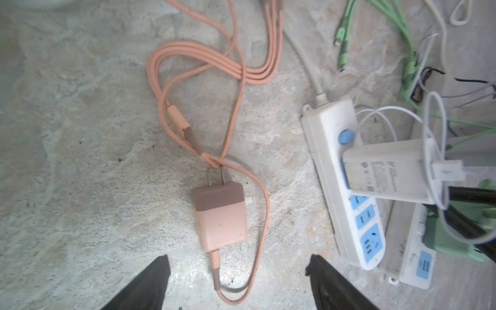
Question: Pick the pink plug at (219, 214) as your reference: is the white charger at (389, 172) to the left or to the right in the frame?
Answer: right

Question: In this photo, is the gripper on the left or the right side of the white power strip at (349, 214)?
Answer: left

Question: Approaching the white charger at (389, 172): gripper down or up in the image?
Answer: up

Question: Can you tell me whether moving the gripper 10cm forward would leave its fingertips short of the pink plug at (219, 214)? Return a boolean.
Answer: false

